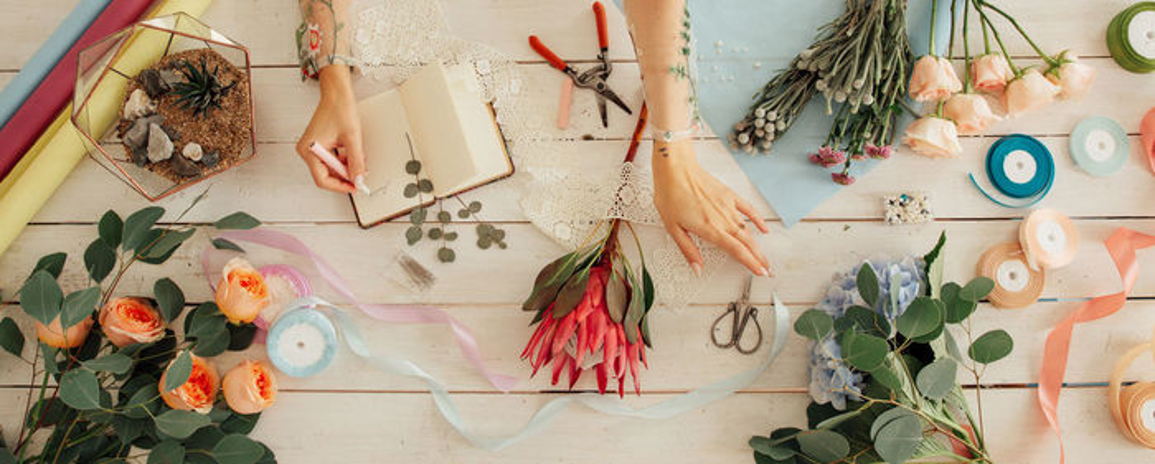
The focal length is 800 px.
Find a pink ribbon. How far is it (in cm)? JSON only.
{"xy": [373, 307], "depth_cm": 89.5}
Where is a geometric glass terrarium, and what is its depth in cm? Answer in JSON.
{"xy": [165, 104], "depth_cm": 86.2}
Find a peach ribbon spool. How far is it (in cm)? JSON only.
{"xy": [1010, 276], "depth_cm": 88.7}
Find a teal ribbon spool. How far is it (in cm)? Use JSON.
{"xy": [1018, 170], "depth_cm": 89.7}
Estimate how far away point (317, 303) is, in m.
0.88
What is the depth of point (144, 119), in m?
0.85
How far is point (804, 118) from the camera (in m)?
0.91
